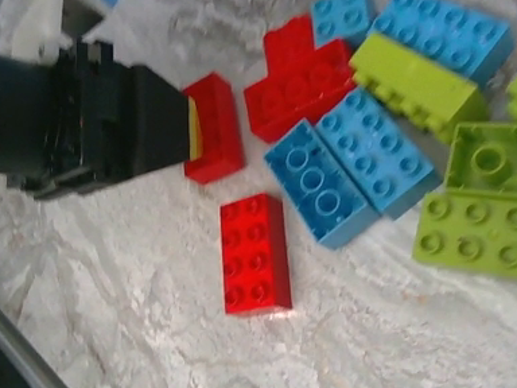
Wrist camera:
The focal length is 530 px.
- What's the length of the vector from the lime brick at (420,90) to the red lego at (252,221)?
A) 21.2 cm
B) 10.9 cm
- B)
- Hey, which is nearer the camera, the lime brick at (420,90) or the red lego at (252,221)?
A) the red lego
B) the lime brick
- B)
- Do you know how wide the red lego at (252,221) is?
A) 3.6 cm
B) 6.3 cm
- A)
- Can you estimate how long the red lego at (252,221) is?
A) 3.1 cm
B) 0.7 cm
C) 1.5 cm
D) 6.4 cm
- D)
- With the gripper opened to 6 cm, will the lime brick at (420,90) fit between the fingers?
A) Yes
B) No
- A)
